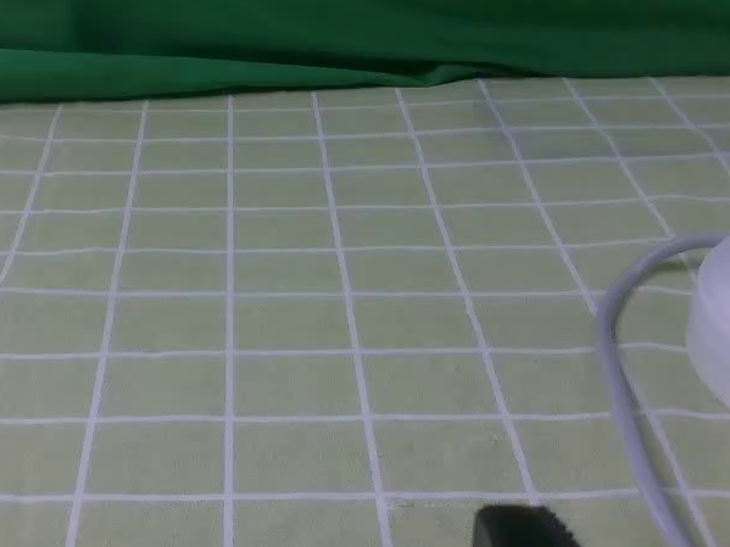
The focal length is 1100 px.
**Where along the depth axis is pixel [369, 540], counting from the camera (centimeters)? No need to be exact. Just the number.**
33

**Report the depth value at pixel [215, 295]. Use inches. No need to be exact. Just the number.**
18

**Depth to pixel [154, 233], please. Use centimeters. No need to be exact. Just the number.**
49

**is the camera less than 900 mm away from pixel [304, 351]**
yes

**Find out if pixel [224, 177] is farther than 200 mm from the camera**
yes

